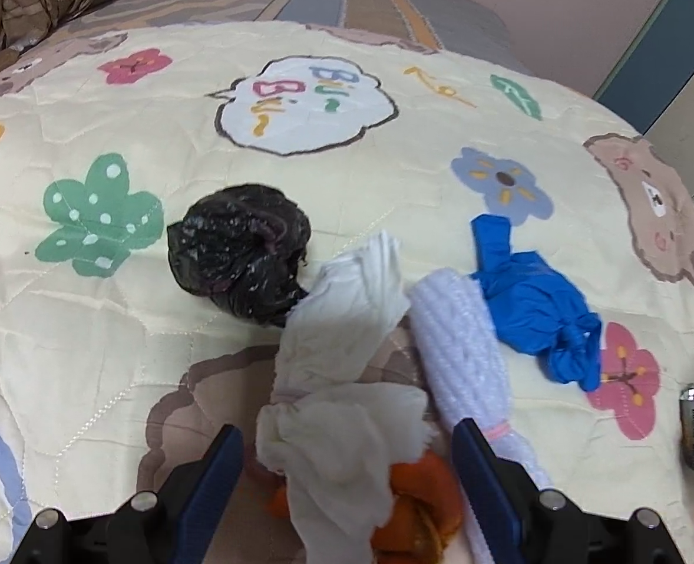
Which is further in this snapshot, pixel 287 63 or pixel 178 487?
pixel 287 63

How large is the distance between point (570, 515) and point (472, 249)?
0.591ft

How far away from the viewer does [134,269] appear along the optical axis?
17.9cm

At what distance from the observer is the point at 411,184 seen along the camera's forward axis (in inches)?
8.91

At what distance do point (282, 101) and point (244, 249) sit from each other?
19.1 cm

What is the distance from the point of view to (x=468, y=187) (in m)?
0.232

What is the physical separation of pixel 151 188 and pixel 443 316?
0.186 m

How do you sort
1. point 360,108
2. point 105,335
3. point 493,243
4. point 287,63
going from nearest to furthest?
1. point 105,335
2. point 493,243
3. point 360,108
4. point 287,63

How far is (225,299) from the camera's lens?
0.143 meters

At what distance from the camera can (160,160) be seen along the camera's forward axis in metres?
0.205

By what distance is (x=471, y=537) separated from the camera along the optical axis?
0.124 metres

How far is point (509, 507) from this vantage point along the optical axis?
0.210 feet

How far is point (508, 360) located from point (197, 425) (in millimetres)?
162

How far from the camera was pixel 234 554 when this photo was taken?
0.109 meters

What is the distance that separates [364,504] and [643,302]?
29.9 centimetres

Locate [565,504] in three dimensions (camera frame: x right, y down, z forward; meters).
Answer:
(0.051, 0.049, 0.060)

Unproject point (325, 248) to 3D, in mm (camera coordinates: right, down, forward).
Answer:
(-12, -19, 205)

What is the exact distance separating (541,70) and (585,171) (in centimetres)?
142.5

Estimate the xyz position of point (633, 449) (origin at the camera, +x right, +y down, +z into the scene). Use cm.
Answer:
(19.3, 10.2, 16.5)

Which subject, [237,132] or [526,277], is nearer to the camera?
[526,277]

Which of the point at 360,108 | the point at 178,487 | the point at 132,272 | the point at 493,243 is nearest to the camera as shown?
the point at 178,487

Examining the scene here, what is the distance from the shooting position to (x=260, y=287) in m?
0.144
